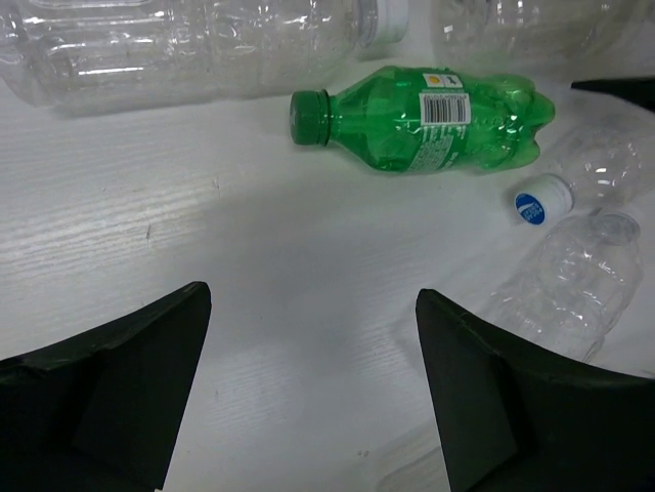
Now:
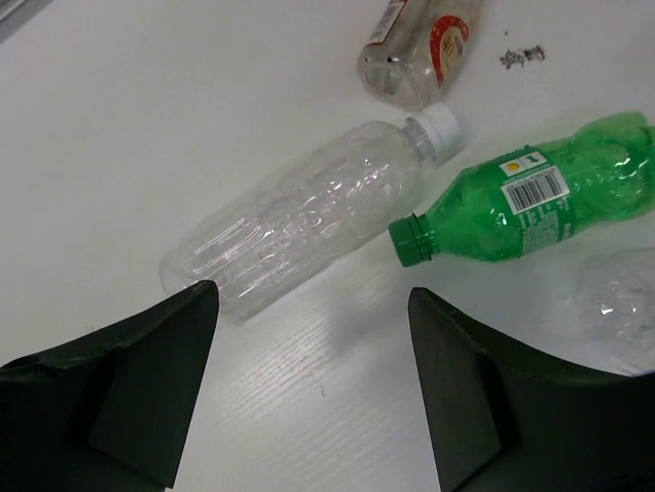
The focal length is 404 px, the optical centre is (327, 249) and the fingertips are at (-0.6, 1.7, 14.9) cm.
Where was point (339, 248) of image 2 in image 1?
[237, 81]
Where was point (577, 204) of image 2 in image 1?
[469, 138]
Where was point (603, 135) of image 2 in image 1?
[506, 89]
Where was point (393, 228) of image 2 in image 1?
[299, 96]
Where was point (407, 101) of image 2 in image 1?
out of view
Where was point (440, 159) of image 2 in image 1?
[368, 52]
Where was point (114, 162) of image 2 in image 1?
out of view
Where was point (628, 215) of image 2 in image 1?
[488, 169]
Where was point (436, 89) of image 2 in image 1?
out of view
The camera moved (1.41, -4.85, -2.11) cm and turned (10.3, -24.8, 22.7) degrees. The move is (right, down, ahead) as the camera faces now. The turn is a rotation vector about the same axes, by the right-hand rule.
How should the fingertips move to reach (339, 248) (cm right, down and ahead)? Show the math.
In image 1: (237, 81)
Lens distortion: small
Without the rotation = (237, 81) rotated by (-10.3, 24.8, -22.7) degrees = (370, 174)
Parallax in y = 174 - 248 = -74 px
Pixels from centre = 174 - 249 = -75 px
Depth = (focal length * move down - pixels from centre * move ahead) / parallax = (404 * (-4.85) - (-75) * (-2.11)) / (-74) = (-1959.4 - 158.25) / (-74) = -2117.65 / (-74) = 28.6 cm
Right of the camera = (x - centre x) * depth / focal length = (339 - 327) * 28.6 / 404 = 0.8 cm
Down from the camera = (y - centre y) * depth / focal length = (248 - 249) * 28.6 / 404 = -0.1 cm
Offset = (right, down, depth) - fingertips = (0.8, -0.1, 28.6) - (-0.6, 1.7, 14.9) = (1.4, -1.8, 13.7) cm
Between the fingers? no
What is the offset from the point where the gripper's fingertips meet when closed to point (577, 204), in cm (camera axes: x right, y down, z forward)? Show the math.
In image 1: (469, 138)
Lens distortion: small
Without the rotation = (469, 138) rotated by (-10.3, 24.8, -22.7) degrees = (639, 100)
Parallax in y = 100 - 204 = -104 px
Pixels from centre = 100 - 249 = -149 px
Depth = (focal length * move down - pixels from centre * move ahead) / parallax = (404 * (-4.85) - (-149) * (-2.11)) / (-104) = (-1959.4 - 314.39) / (-104) = -2273.79 / (-104) = 21.9 cm
Right of the camera: about 13.8 cm
Down from the camera: about -2.5 cm
Offset = (right, down, depth) - fingertips = (13.8, -2.5, 21.9) - (-0.6, 1.7, 14.9) = (14.4, -4.2, 7.0) cm
Between the fingers? no
